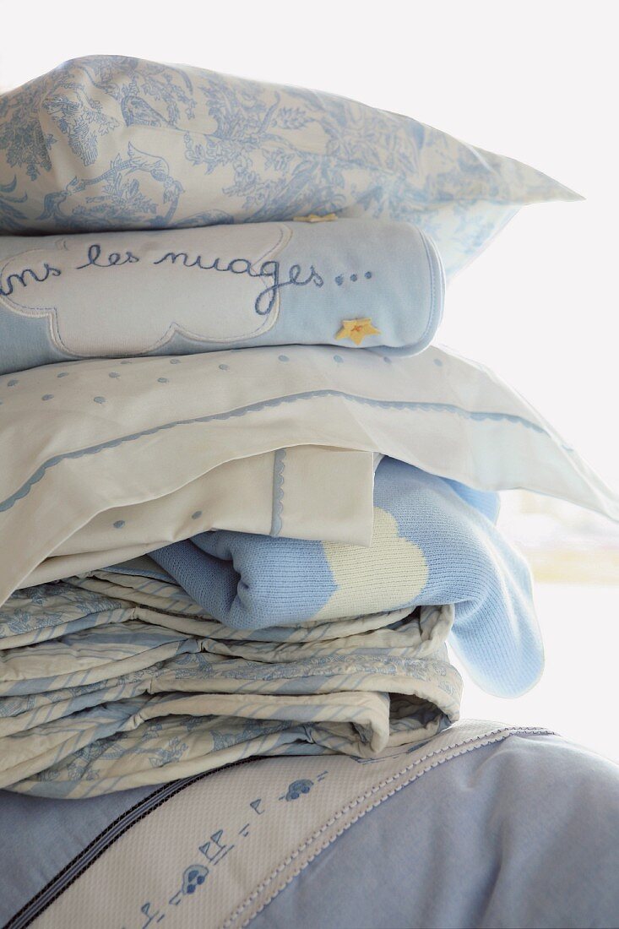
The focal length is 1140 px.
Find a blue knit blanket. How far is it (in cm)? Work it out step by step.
Location: (382, 573)
Edge pixels: (151, 554), (528, 587)
Size in pixels = sqrt((528 - 151)^2 + (587 - 554)^2) = 378 px
Actual size: about 29.0 cm
Depth = focal length * actual size / size in pixels = 1140 * 29.0 / 378 = 87.5 cm
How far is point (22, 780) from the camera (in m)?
0.812
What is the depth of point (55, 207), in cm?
95.1
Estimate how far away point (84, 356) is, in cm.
93.6
